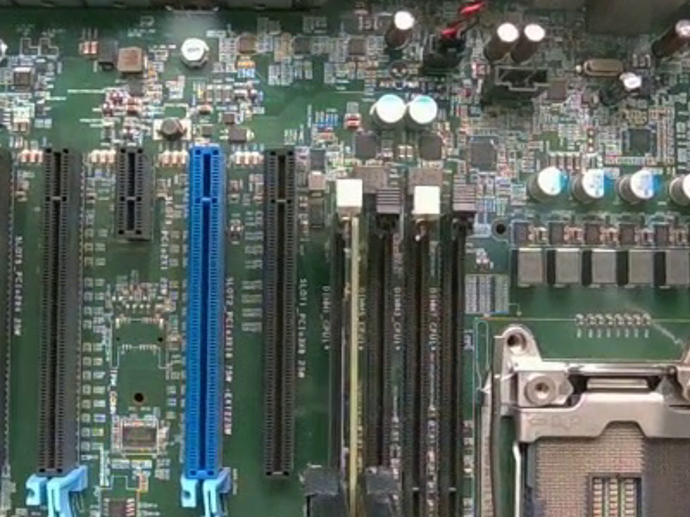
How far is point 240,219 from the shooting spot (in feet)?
0.638

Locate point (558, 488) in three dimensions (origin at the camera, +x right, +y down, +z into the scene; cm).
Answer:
(6.0, 6.5, 19.3)

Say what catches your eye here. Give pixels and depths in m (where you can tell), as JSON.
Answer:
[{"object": "empty processor socket", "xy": [616, 479], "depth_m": 0.196}, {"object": "motherboard", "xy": [140, 102], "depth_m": 0.194}, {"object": "ram", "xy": [352, 357]}]

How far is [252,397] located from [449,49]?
4.35 inches

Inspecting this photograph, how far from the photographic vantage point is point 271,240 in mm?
188

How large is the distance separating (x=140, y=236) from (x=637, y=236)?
14.1 centimetres

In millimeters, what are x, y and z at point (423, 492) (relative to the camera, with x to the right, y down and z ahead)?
(22, 65, 190)

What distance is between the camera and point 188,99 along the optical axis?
0.195m

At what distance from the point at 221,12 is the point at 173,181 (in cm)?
5.1

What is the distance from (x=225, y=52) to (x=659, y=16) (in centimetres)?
12.1

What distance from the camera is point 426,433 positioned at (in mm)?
193

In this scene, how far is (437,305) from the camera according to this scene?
195mm

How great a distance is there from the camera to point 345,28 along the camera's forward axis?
19.9cm

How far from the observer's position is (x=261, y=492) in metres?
0.192

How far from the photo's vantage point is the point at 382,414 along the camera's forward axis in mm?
192
